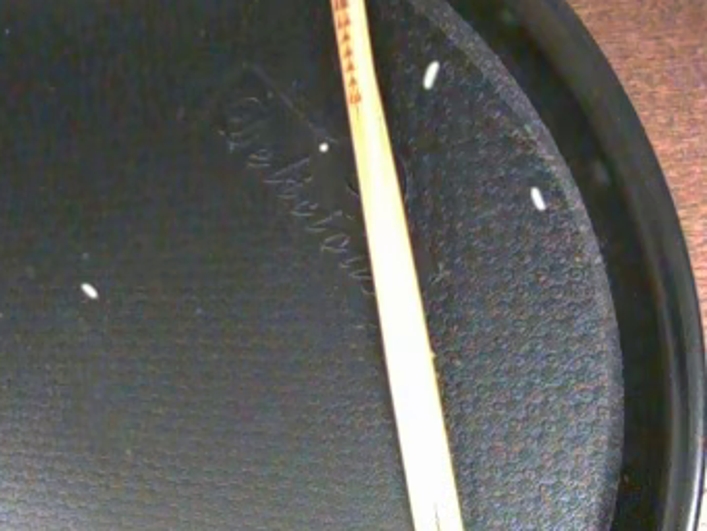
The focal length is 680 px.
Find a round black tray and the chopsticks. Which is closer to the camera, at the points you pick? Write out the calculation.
Round black tray: at (63, 405), depth ≈ 24.1 cm
Chopsticks: at (397, 322), depth ≈ 19.3 cm
Comparison: 19.3 < 24.1
Closer: chopsticks
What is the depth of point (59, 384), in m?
0.24
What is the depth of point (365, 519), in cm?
21.1
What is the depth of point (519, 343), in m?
0.19
